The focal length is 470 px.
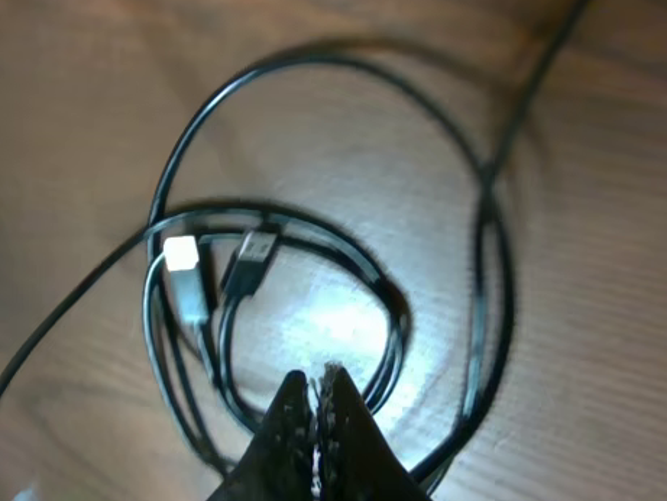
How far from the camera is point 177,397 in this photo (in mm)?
236

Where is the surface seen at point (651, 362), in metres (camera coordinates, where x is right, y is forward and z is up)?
(0.112, 0.171, -0.040)

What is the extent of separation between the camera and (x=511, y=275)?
17.6 centimetres

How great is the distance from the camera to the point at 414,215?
0.179 metres

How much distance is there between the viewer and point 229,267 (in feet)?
0.667

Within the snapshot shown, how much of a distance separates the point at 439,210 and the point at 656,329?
0.084m

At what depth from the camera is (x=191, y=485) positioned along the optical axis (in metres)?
0.251

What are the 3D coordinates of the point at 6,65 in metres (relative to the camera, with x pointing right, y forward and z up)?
(-0.153, 0.209, 0.086)

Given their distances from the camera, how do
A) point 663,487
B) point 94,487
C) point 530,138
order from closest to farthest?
point 530,138 → point 663,487 → point 94,487

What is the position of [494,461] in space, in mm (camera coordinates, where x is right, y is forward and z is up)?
(66, 198, -87)

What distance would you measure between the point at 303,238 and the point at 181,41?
0.304 ft

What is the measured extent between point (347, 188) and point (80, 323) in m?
0.163

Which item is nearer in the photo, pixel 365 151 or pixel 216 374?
pixel 365 151

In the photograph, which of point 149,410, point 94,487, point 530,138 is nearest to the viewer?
point 530,138

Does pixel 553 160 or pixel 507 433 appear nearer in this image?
pixel 553 160

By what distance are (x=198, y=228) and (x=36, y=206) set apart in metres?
0.093

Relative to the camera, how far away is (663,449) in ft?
0.586

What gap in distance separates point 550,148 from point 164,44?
0.152m

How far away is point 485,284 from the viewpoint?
179 mm

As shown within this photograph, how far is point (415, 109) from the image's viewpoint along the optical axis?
0.168 meters

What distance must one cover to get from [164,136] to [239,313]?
84mm

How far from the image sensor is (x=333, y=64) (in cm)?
17.1

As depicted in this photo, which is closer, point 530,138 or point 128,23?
point 530,138
